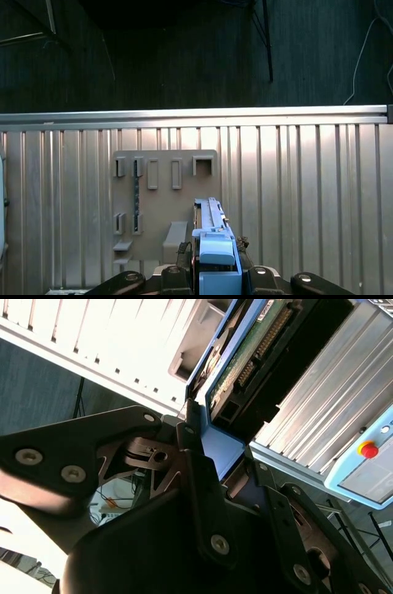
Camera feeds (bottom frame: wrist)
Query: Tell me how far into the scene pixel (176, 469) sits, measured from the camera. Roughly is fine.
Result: Its depth is about 0.10 m.
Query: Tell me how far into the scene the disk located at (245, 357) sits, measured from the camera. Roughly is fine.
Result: Its depth is about 0.12 m.
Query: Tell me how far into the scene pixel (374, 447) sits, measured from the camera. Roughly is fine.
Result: Its depth is about 0.49 m.
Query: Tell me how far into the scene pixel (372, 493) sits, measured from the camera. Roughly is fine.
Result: Its depth is about 0.59 m.
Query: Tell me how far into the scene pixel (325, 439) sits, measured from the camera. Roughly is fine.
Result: Its depth is about 0.54 m.
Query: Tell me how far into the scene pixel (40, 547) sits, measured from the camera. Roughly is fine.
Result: Its depth is about 0.07 m.
